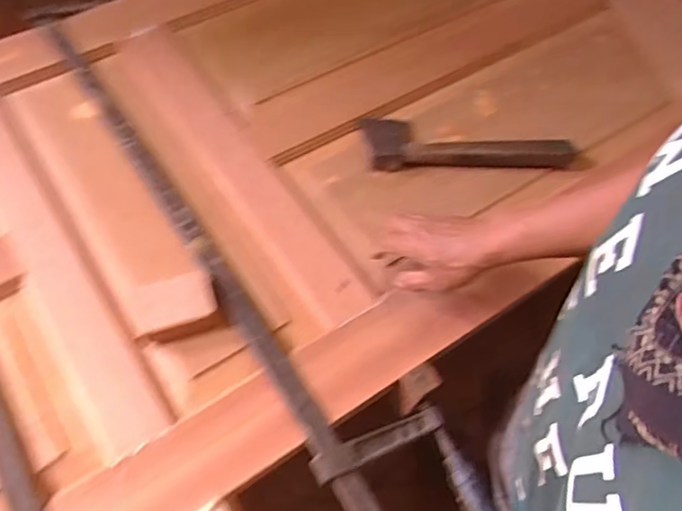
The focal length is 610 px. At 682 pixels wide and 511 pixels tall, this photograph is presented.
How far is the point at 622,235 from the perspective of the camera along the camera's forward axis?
1.187 feet

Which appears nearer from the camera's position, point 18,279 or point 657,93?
point 18,279

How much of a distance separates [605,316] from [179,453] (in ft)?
1.621

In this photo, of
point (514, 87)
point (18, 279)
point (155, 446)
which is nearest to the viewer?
point (155, 446)

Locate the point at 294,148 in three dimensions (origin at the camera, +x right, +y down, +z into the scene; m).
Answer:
(-0.069, -0.160, 0.907)

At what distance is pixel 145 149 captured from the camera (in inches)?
34.06

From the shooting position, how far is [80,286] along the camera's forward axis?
767 mm

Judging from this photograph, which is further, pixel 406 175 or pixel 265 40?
pixel 265 40

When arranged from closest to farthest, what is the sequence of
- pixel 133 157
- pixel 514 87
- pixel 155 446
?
pixel 155 446 < pixel 133 157 < pixel 514 87

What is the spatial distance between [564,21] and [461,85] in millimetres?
267

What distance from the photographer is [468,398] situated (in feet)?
4.706

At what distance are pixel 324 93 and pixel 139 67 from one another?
29.5 cm

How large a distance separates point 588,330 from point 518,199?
21.11 inches

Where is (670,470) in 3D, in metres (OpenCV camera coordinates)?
(0.140, 0.091, 0.257)

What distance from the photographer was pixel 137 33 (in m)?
1.001

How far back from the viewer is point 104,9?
101.0 cm

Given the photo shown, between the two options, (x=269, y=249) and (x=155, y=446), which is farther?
(x=269, y=249)

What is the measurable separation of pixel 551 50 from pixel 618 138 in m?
0.213

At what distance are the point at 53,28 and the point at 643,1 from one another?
41.44 inches

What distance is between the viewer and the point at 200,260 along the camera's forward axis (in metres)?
0.776

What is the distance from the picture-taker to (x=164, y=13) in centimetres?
103.2

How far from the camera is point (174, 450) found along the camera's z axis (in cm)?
67.2

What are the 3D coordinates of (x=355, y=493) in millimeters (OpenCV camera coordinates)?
(16, 254, 647)
